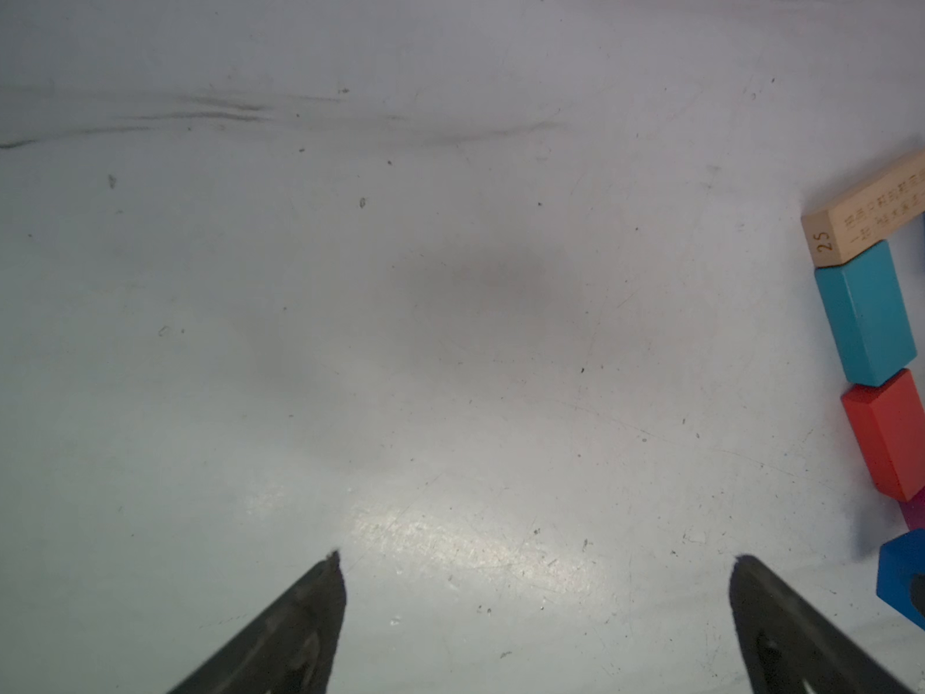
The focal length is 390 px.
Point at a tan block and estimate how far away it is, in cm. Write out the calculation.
Position in the image: (867, 212)
Endpoints: (865, 181), (894, 230)
Apparent span = √((894 − 865)² + (230 − 181)²) = 57 px
Actual span ≈ 2.7 cm
Distance from the camera = focal length × actual span / apparent span = 390 × 2.7 / 57 = 18.5 cm
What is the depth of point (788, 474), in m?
0.199
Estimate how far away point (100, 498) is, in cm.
12.7
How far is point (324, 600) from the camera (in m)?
0.088
